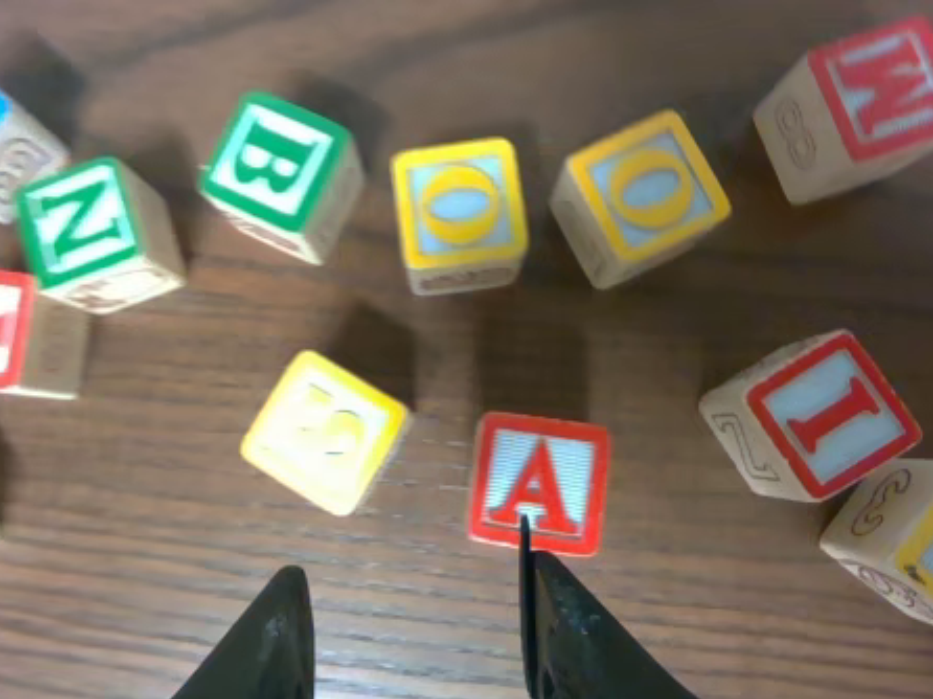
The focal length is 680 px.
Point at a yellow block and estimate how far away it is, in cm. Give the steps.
Location: (329, 427)
Edges: (268, 398), (380, 468)
Apparent size = sqrt((380 - 268)^2 + (468 - 398)^2) = 132 px
Actual size: about 3.1 cm
Distance = focal length * actual size / apparent size = 680 * 3.1 / 132 = 16.0 cm
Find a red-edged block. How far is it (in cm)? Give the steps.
Location: (542, 457)
Edges: (474, 476), (604, 492)
Apparent size = sqrt((604 - 474)^2 + (492 - 476)^2) = 131 px
Actual size: about 3.0 cm
Distance = focal length * actual size / apparent size = 680 * 3.0 / 131 = 15.6 cm
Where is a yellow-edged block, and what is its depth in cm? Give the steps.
Location: (454, 178)
Edges: (451, 146), (471, 288)
Apparent size = sqrt((471 - 451)^2 + (288 - 146)^2) = 143 px
Actual size: about 3.6 cm
Distance = focal length * actual size / apparent size = 680 * 3.6 / 143 = 17.1 cm
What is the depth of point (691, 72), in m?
0.194
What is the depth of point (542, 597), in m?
0.083
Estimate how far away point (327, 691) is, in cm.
18.2
